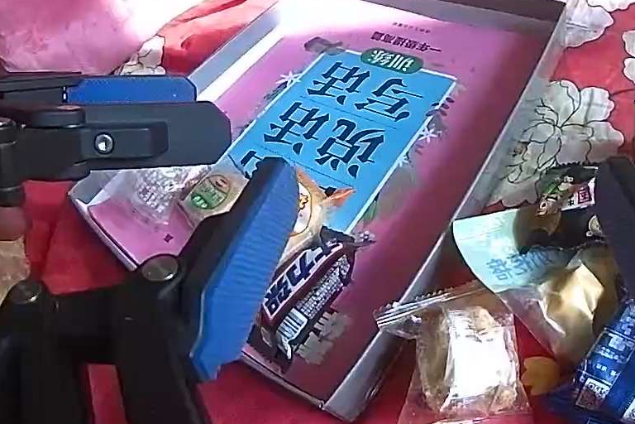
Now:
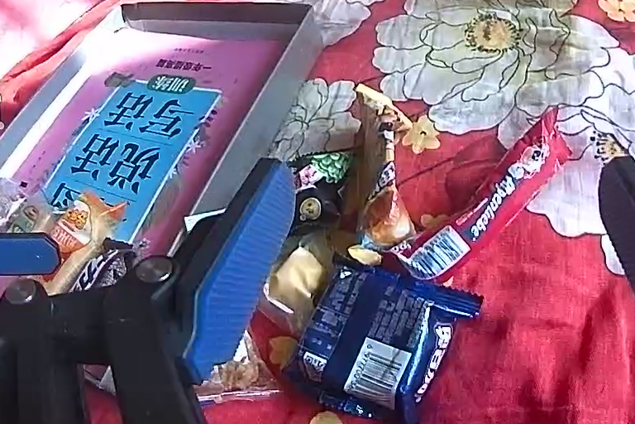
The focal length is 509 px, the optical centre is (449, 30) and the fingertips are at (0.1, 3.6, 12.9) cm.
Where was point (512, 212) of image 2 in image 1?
out of view
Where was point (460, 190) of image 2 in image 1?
out of view
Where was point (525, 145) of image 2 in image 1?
out of view
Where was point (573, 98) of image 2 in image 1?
out of view
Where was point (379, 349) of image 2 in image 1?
out of view
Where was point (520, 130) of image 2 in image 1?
out of view
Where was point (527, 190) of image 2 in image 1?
out of view
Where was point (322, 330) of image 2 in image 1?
[607, 356]
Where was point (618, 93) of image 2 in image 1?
out of view
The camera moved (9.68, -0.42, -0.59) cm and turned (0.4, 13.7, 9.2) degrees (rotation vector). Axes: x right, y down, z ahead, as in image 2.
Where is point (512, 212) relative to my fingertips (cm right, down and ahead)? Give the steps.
Match in image 1: out of view, so can't triangulate
Depth by eye ≈ 22.5 cm
Right of the camera ≈ 2.9 cm
Down from the camera ≈ 8.5 cm
From the fingertips = (right, down, depth) − fingertips = (2.9, 8.5, 22.5) − (0.1, 3.6, 12.9) = (2.8, 4.9, 9.6) cm
Between the fingers? no
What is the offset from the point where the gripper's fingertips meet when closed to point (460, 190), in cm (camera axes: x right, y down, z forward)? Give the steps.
Match in image 1: out of view, so can't triangulate
Depth by eye ≈ 25.2 cm
Right of the camera ≈ 0.6 cm
Down from the camera ≈ 8.2 cm
From the fingertips = (right, down, depth) − fingertips = (0.6, 8.2, 25.2) − (0.1, 3.6, 12.9) = (0.5, 4.6, 12.3) cm
Between the fingers? no
